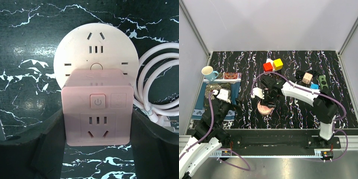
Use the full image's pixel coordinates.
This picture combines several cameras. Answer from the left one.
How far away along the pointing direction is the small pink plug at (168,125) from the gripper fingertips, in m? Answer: About 0.024 metres
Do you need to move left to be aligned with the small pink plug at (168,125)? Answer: No
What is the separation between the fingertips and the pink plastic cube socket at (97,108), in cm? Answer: About 2.9 centimetres
